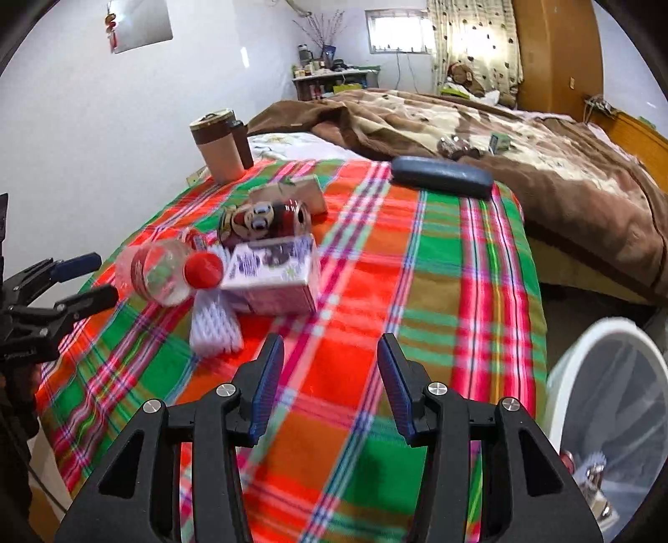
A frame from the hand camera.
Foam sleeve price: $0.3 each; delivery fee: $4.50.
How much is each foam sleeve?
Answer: Each foam sleeve costs $0.3.
So which is further, pixel x=221, y=100 or the bottle located at x=156, y=271?
Answer: pixel x=221, y=100
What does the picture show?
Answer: It shows black gripper jaws in front of a plaid-covered table holding a clear bottle, a can, a small box and other items, with a bed and a white bin nearby.
What's the camera's distance to the carton located at x=271, y=275?
Answer: approx. 0.181 meters
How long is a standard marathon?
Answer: A standard marathon is about 42.2 kilometres long.
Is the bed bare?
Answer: No, the bed is covered with a blanket.
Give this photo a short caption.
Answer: A black robot gripper reaches toward a cluttered table with a plaid cloth in a bedroom.
